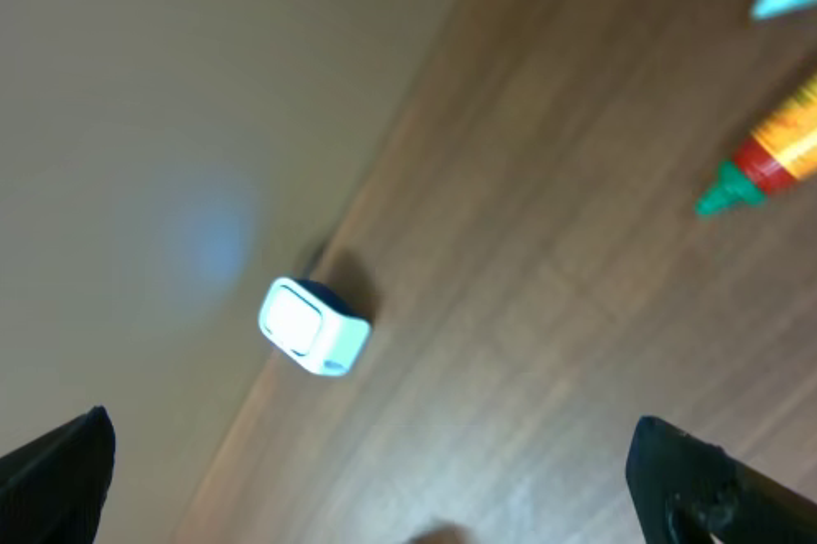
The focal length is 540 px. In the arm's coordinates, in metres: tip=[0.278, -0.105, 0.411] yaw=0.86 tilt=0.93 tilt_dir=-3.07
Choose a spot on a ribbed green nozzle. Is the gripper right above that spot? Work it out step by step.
Ribbed green nozzle: at (735, 190)
Where the gripper would land: (761, 368)
Offset right in the image ≈ 0.001 m
Offset up in the image ≈ 0.132 m
Image right, in the arm's axes = (cos(yaw), sin(yaw)) = (cos(0.86), sin(0.86)) = (0.652, 0.758)
Image up, in the arm's axes = (-sin(yaw), cos(yaw)) = (-0.758, 0.652)
Move = offset right · image right + offset up · image up = 0.001 · (0.652, 0.758) + 0.132 · (-0.758, 0.652) = (-0.099, 0.087) m
Target = tip + move = (0.278, -0.105) + (-0.099, 0.087) = (0.179, -0.018) m
Length of the move = √((-0.099)² + 0.087²) = 0.132 m
Lined up (within 0.02 m)? 0.132 ≥ 0.02, so no
